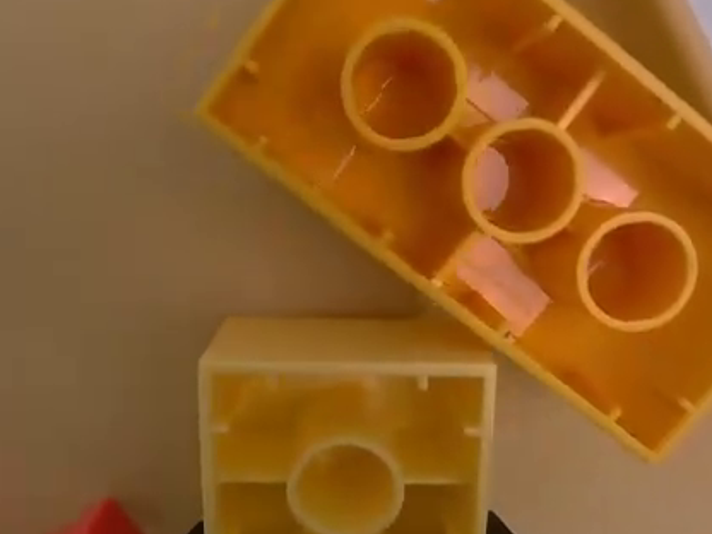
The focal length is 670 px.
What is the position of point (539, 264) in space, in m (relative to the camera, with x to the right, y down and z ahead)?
(0.022, 0.000, 0.080)

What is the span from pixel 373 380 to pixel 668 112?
0.138 feet

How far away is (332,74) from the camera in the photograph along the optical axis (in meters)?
0.079

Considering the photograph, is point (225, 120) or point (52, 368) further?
point (52, 368)

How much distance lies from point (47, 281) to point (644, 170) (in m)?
0.081

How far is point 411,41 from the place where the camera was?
7.2 cm

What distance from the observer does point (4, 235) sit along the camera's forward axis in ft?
0.311

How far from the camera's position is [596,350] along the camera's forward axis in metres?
0.079

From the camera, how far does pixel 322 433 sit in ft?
0.234

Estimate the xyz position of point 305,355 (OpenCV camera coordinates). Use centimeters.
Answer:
(-0.6, 1.0, 7.5)

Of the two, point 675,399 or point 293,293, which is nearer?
point 675,399

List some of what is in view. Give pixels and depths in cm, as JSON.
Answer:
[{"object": "yellow block", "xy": [350, 344], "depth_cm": 8.0}]

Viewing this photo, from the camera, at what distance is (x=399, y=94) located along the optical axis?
0.080 meters

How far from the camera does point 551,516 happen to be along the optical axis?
0.101 meters

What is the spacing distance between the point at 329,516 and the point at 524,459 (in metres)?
0.040

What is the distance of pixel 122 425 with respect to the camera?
99 millimetres

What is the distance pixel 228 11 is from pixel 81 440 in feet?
0.216
